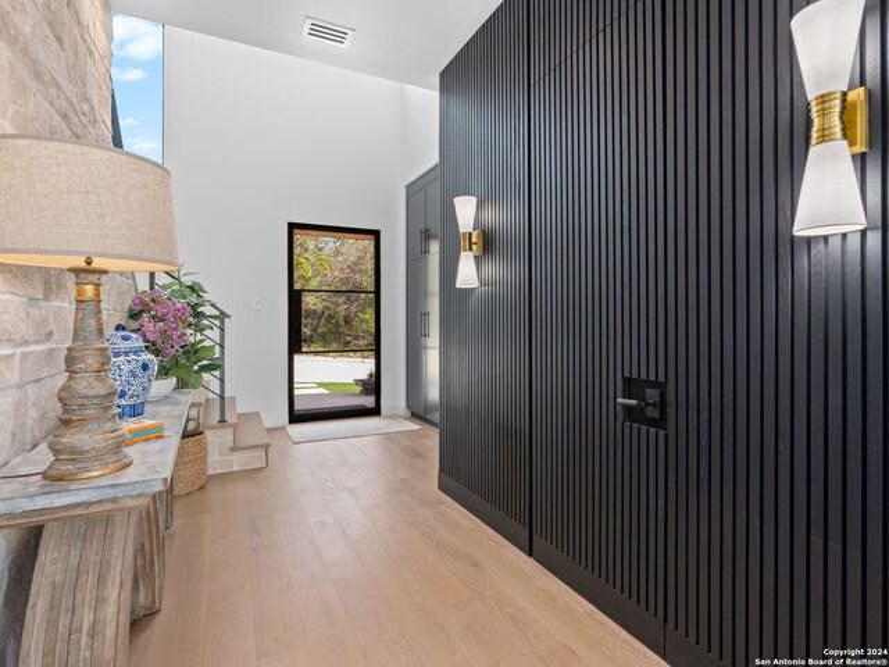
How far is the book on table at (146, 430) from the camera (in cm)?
147.2
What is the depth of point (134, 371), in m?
1.708
